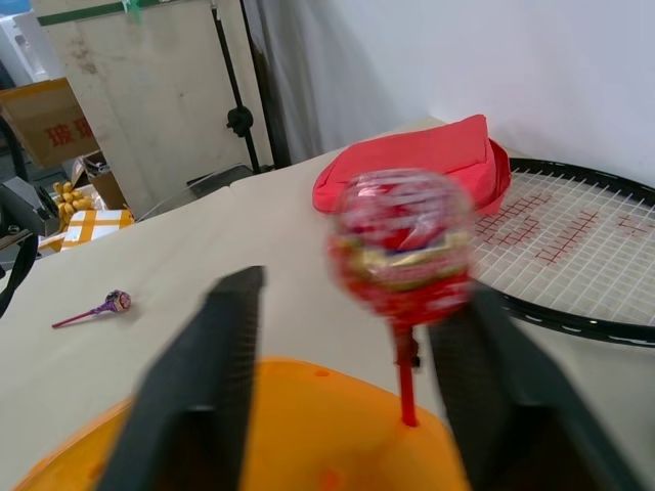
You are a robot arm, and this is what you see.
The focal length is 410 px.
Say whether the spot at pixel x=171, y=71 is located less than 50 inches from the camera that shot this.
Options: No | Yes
Yes

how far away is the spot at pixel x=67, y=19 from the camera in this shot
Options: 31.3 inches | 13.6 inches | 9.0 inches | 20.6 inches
31.3 inches

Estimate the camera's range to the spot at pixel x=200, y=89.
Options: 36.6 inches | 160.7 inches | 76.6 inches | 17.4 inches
36.6 inches

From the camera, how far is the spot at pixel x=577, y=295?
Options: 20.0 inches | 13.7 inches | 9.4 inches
13.7 inches

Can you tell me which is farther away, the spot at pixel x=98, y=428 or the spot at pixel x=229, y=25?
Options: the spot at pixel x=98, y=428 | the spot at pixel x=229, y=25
the spot at pixel x=229, y=25

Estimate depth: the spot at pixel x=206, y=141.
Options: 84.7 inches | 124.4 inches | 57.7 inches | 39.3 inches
39.3 inches

